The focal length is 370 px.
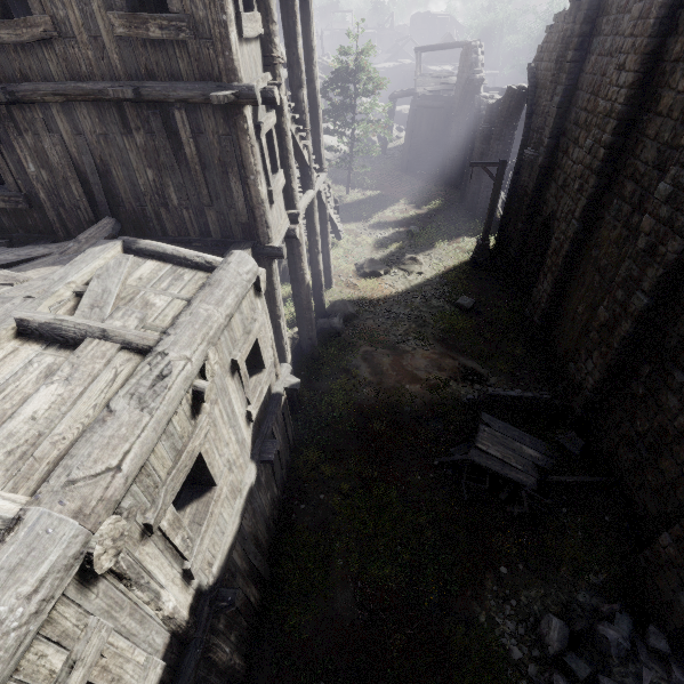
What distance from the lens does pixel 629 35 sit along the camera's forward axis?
9.17 m

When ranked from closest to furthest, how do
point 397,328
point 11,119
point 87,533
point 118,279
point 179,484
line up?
point 87,533 < point 179,484 < point 118,279 < point 11,119 < point 397,328

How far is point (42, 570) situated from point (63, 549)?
153 millimetres

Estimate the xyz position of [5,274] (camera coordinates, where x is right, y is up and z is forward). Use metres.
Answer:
(-4.93, 0.98, 5.47)

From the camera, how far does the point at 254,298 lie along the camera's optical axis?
6.28 metres

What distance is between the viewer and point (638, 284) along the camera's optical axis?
316 inches

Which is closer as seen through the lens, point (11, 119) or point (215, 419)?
point (215, 419)

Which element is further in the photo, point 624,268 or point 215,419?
point 624,268

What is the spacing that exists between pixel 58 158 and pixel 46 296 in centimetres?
435

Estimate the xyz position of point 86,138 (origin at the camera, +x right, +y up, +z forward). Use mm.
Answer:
(-4905, 3898, 7165)

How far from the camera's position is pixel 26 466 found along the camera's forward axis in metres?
3.32

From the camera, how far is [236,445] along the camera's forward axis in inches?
225

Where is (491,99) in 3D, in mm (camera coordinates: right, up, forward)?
(9084, 14666, 22141)

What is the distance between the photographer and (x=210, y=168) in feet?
23.8

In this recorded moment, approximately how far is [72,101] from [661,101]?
1244cm

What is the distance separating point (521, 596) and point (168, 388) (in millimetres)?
8029

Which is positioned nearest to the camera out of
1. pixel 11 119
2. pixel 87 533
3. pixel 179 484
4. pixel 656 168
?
pixel 87 533

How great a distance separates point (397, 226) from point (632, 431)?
54.6ft

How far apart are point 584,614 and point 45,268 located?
11.6 meters

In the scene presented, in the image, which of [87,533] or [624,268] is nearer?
[87,533]

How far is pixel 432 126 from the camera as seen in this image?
93.6 ft

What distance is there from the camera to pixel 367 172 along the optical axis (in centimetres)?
3019

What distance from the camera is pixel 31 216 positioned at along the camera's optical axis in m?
8.30
